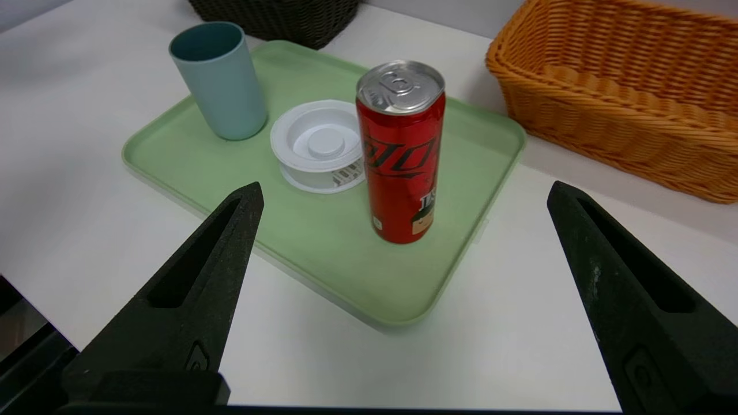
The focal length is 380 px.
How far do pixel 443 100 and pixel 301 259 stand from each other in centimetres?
18.3

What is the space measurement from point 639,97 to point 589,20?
10.6 centimetres

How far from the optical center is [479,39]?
53.0cm

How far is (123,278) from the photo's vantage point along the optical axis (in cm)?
33.0

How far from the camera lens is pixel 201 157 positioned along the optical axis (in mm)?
411

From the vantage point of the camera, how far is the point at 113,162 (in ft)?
1.360

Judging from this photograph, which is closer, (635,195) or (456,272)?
(456,272)

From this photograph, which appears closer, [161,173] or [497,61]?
[497,61]

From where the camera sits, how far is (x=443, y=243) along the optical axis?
0.336m

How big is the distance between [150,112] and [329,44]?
25.5 centimetres

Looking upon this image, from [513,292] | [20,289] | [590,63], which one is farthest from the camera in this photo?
[590,63]

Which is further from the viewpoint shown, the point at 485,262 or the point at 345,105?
the point at 345,105

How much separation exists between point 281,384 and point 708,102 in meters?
0.519

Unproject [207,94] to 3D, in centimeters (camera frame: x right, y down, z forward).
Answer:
(-15.9, -11.3, 36.2)

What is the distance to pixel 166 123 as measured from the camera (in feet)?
1.456

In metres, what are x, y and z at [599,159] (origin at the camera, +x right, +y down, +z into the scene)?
(0.235, -0.052, 0.383)

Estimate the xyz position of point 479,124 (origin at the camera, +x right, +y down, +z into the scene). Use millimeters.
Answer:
(122, -97, 423)

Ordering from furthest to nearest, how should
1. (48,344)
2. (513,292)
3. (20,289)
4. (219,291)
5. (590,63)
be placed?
(590,63) → (48,344) → (20,289) → (513,292) → (219,291)

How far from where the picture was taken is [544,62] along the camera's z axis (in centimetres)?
46.6

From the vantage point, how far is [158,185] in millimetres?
382

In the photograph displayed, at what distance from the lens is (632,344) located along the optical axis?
77 mm

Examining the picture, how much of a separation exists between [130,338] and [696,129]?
0.379 m

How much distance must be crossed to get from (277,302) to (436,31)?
17.52 inches
